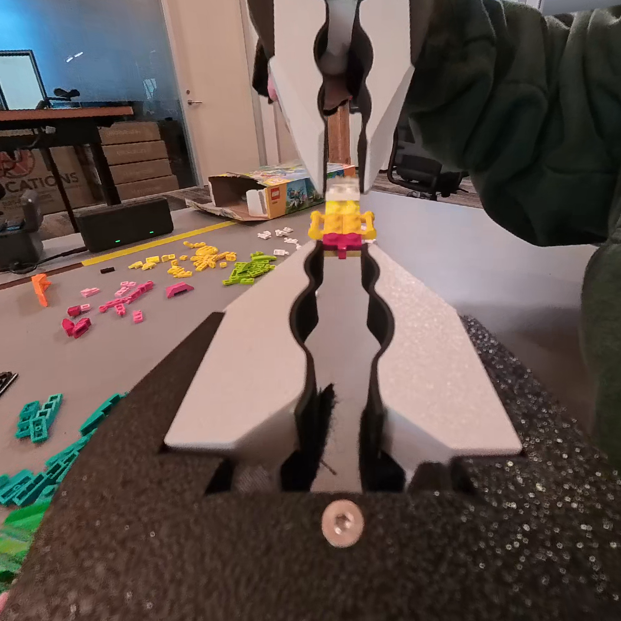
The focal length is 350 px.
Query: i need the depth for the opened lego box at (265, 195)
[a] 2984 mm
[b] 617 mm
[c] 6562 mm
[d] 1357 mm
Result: [b]
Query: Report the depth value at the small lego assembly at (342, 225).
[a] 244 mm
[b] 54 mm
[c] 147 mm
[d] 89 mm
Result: [c]
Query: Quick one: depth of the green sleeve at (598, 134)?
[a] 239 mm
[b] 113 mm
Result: [a]
